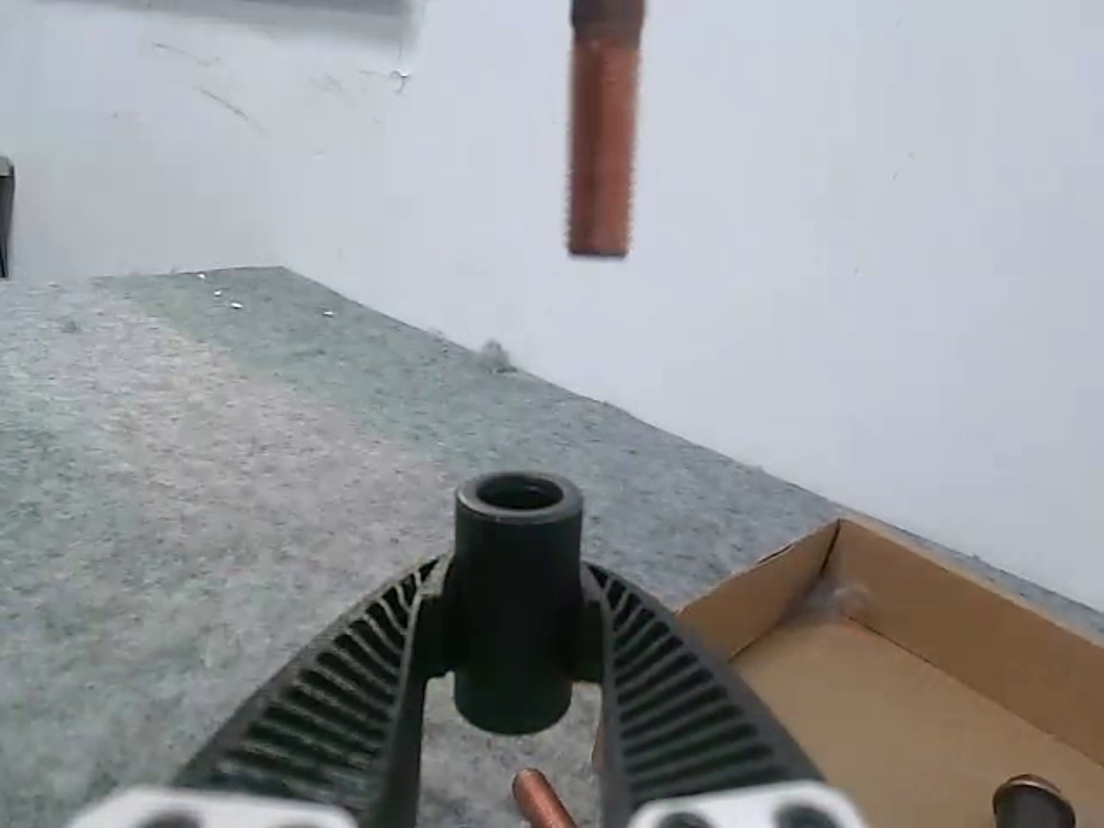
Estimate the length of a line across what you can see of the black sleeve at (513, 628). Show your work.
Real size ≈ 4.0 cm
Edge pixels: (510, 471), (515, 733)
Size in pixels = sqrt((515 - 510)^2 + (733 - 471)^2) = 262 px
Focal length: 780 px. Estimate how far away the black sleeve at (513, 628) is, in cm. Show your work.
Depth = focal length * real size / size in pixels = 780 * 4.0 / 262 = 11.9 cm
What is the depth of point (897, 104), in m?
0.391
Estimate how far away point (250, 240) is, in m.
0.714
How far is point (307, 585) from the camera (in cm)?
29.8
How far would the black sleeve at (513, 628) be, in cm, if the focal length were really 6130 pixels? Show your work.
Depth = focal length * real size / size in pixels = 6130 * 4.0 / 262 = 93.6 cm
